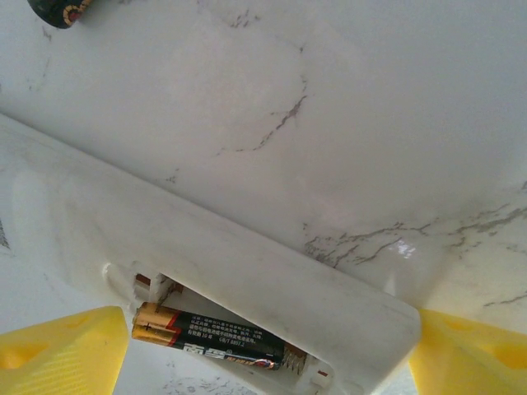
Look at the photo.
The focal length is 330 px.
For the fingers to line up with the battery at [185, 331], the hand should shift 22 mm left.
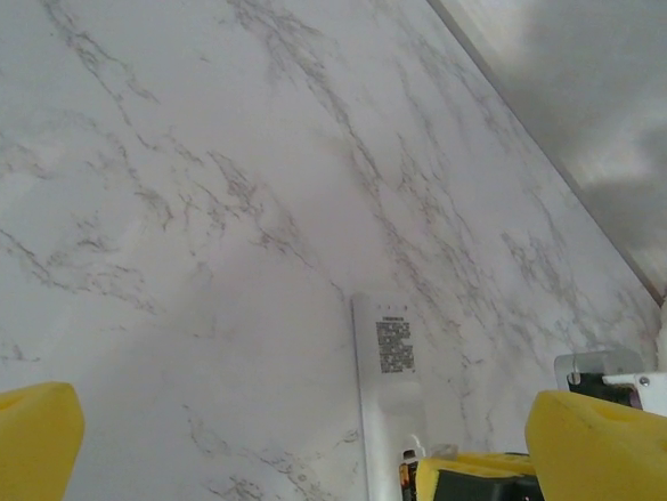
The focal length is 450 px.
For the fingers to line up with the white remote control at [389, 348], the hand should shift 56 mm right.
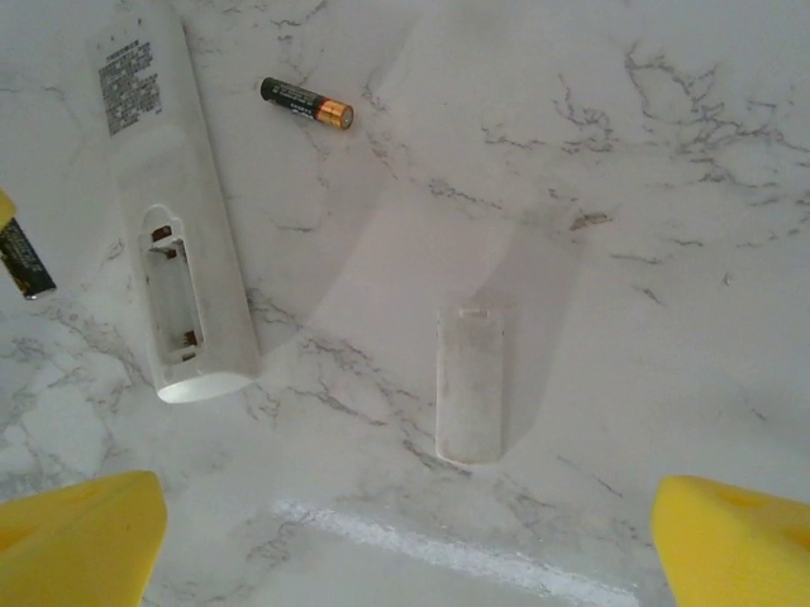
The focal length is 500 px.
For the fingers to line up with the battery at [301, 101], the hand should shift 45 mm left.
